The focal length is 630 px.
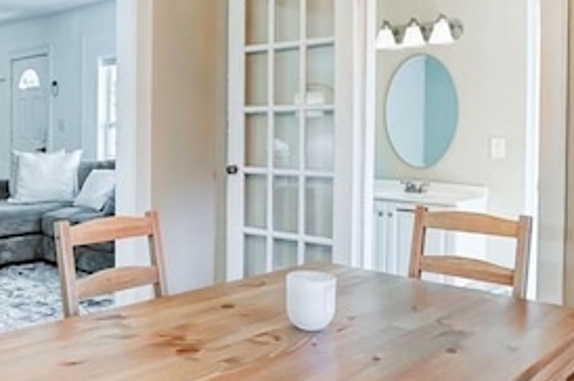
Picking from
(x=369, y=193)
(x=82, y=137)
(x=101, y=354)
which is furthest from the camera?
(x=82, y=137)

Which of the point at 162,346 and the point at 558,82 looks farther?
the point at 558,82

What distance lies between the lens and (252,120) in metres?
3.65

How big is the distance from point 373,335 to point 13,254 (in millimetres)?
4153

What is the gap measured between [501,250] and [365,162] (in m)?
1.62

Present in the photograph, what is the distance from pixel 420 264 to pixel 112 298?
8.22 feet

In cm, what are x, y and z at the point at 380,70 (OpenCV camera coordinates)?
(67, -91, 481)

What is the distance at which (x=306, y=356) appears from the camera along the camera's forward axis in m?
1.30

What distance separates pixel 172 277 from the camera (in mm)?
3685

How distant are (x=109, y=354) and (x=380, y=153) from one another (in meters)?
3.82

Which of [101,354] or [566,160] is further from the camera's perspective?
[566,160]

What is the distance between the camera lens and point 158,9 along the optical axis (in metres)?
3.40

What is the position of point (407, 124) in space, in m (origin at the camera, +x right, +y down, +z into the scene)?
(0.84, -0.49, 4.73)

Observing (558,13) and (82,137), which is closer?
(558,13)

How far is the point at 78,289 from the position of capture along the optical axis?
1594 millimetres

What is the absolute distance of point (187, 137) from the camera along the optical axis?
3.63 meters

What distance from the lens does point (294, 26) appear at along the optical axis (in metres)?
3.43

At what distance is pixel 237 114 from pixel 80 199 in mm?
2370

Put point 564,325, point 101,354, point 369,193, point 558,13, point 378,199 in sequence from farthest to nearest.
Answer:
point 378,199
point 369,193
point 558,13
point 564,325
point 101,354

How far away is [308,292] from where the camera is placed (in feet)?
4.69

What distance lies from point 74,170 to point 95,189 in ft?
1.79

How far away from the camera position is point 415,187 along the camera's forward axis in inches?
171

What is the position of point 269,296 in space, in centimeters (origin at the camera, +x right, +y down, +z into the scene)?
(-6, 28, 174)
